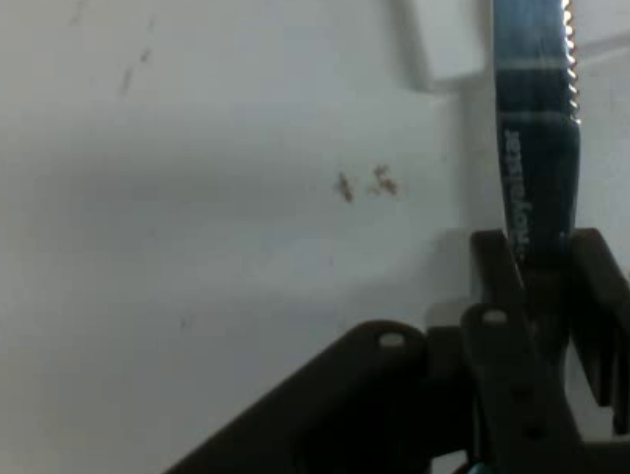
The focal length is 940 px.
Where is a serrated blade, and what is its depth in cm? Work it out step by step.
Pixel: (528, 36)
Endpoints: (492, 32), (571, 27)
Size in pixels = √((571 - 492)² + (32 - 27)²) = 79 px
True size ≈ 1.5 cm
Depth = focal length · true size / size in pixels = 940 · 1.5 / 79 = 17.8 cm
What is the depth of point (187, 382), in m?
0.220
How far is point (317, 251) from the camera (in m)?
0.217
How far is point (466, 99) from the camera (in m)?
0.214
